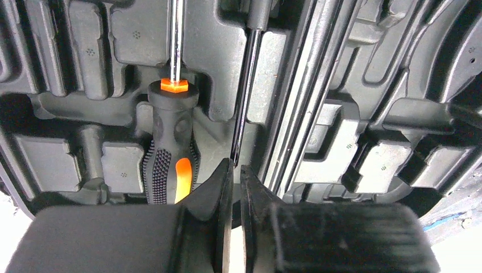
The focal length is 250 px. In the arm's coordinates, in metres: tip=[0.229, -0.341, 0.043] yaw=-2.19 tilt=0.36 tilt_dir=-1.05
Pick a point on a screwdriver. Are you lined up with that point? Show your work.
Screwdriver: pixel (256, 20)
Where the gripper would land: (235, 164)
Gap right in the picture ≈ 0.011 m
Gap up in the picture ≈ 0.081 m
Picture right, in the arm's axes = (cos(yaw), sin(yaw)) = (cos(-2.19), sin(-2.19)) = (-0.580, -0.814)
Picture up, in the arm's axes = (-sin(yaw), cos(yaw)) = (0.814, -0.580)
Move = gap right · picture right + gap up · picture up = 0.011 · (-0.580, -0.814) + 0.081 · (0.814, -0.580) = (0.060, -0.056) m
Goal = tip + move = (0.229, -0.341) + (0.060, -0.056) = (0.289, -0.397) m
Length of the move = √(0.060² + (-0.056)²) = 0.082 m
Lined up (within 0.02 m)? 0.082 ≥ 0.02, so no
